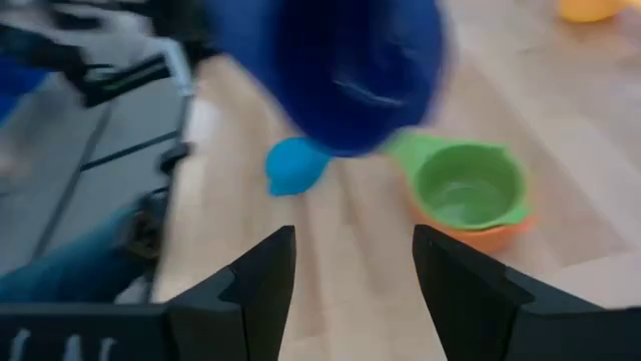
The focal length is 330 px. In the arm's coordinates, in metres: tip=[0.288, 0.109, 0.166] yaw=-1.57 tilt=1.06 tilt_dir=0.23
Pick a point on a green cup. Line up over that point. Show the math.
Green cup: at (466, 179)
Spot straight below the gripper: (424, 342)
Offset right in the picture ≈ 0.060 m
Offset up in the picture ≈ 0.122 m
Picture right, in the arm's axes = (cos(yaw), sin(yaw)) = (cos(-1.57), sin(-1.57)) = (0.001, -1.000)
Picture up, in the arm's axes = (-sin(yaw), cos(yaw)) = (1.000, 0.001)
Move = offset right · picture right + offset up · picture up = 0.060 · (0.001, -1.000) + 0.122 · (1.000, 0.001) = (0.122, -0.060) m
Target = tip + move = (0.288, 0.109) + (0.122, -0.060) = (0.410, 0.049) m
Length of the move = √(0.122² + (-0.060)²) = 0.136 m
Lined up to begin with (within 0.02 m)? 0.136 ≥ 0.02, so no
